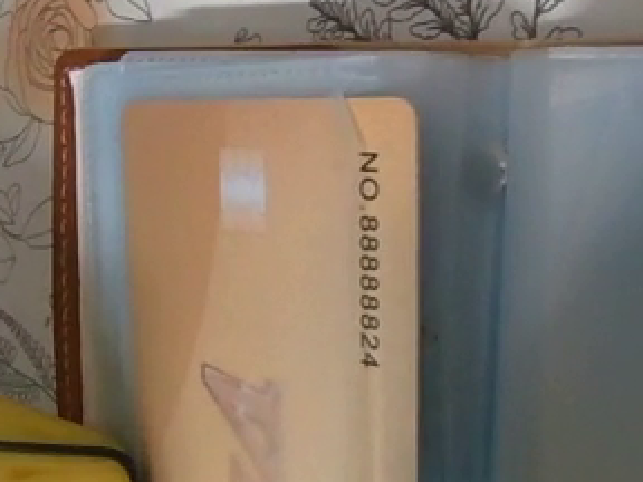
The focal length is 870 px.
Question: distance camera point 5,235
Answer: Approximately 17.2 centimeters.

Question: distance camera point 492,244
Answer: Approximately 9.4 centimeters.

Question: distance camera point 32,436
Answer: Approximately 13.5 centimeters.

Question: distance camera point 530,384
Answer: Approximately 9.0 centimeters.

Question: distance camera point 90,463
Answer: Approximately 12.9 centimeters.

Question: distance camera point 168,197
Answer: Approximately 12.2 centimeters.

